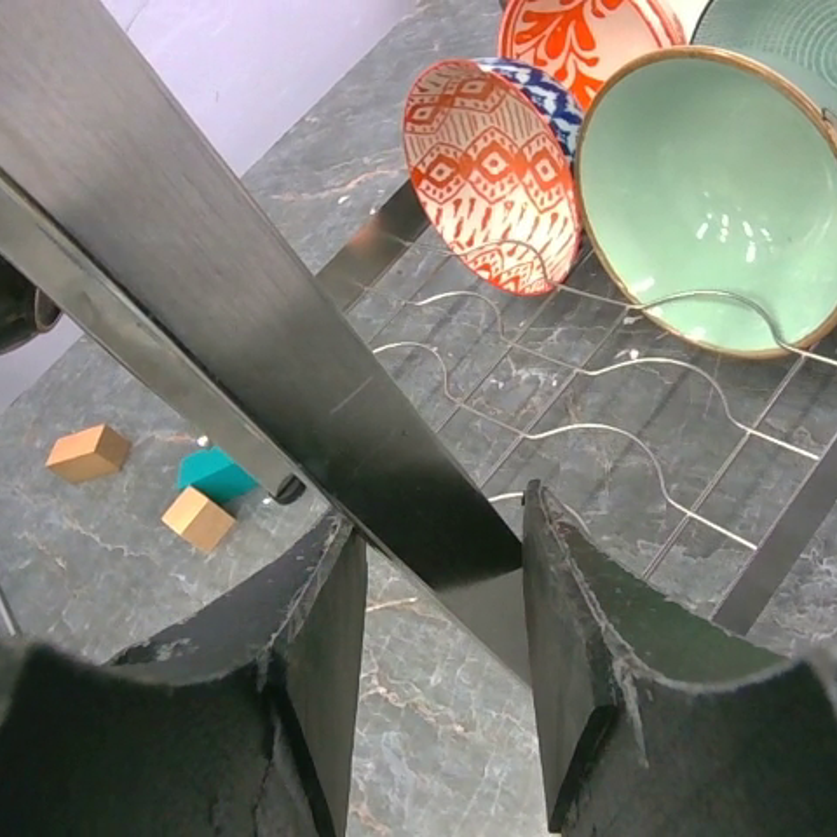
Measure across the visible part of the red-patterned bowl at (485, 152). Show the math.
Actual size ≈ 11.7 cm
Opposite edges: (433, 65), (552, 290)
Size in the image = sqrt((552 - 433)^2 + (290 - 65)^2) = 255 px
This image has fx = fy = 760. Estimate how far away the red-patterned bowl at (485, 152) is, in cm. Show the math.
Depth = focal length * actual size / size in the image = 760 * 11.7 / 255 = 34.9 cm
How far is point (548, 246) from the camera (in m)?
0.371
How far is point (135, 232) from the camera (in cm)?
7.8
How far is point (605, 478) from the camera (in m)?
0.340
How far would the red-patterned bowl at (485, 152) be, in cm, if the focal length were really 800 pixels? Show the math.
Depth = focal length * actual size / size in the image = 800 * 11.7 / 255 = 36.7 cm
